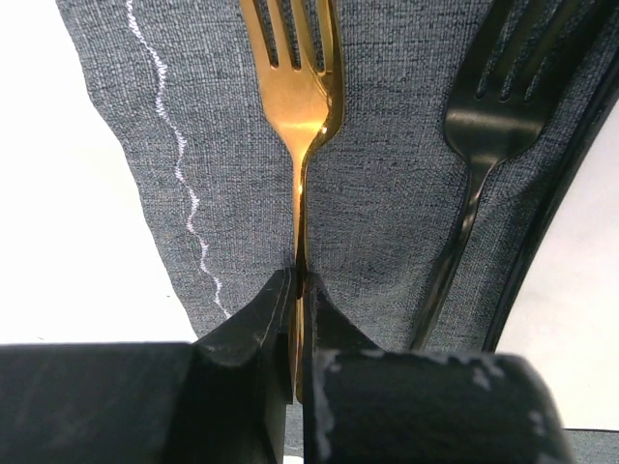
Question: What distance is there between the point at (286,148) and the point at (591,73)? In m, please. Digits only.
Answer: 0.080

Question: For the log: distance between the point at (143,228) and the point at (66,265)? In m, please. Digits only.
Answer: 0.057

Question: So how far away from us is the point at (323,312) in this picture? In m, please. Digits only.
Answer: 0.098

Question: How far off is the point at (591,73) from whoever took this picture? In m, please. Digits only.
Answer: 0.090

